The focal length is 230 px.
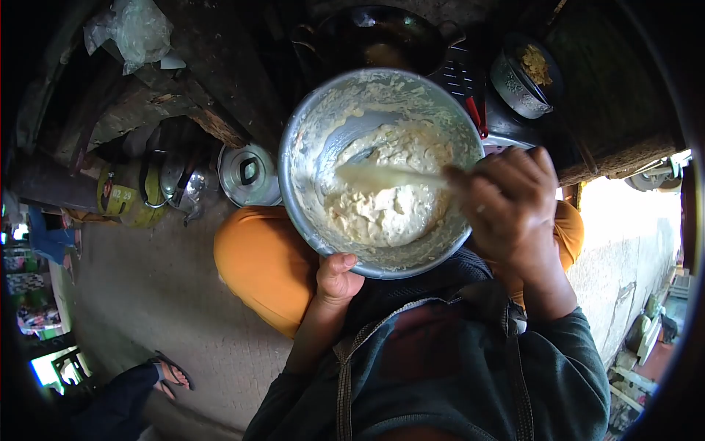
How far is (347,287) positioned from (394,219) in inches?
3.96

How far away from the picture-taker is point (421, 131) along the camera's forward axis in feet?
0.973

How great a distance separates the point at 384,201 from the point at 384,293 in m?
0.121

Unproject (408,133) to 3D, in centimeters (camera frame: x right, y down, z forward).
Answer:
(8.2, -12.0, 30.0)

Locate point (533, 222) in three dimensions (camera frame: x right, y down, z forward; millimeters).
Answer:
(111, 2, 106)

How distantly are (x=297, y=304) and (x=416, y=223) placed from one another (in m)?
0.186

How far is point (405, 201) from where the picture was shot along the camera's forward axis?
11.01 inches

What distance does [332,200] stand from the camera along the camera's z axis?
28.6 cm

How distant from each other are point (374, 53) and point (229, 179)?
0.516 metres

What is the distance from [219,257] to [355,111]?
255mm

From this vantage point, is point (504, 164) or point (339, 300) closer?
point (504, 164)

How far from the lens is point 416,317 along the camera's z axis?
26.1 cm

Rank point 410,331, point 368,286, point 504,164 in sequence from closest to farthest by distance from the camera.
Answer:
point 504,164 < point 410,331 < point 368,286

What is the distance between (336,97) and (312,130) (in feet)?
0.163

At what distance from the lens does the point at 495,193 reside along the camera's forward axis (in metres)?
0.123

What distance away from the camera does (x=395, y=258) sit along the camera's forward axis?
0.841 feet

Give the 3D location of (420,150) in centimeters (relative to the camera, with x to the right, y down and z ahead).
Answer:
(9.4, -9.3, 28.9)

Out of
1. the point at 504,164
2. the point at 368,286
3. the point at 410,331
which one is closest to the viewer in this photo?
the point at 504,164

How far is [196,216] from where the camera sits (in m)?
0.566

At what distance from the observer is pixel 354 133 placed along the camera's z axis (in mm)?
296

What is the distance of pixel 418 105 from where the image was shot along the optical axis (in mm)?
269
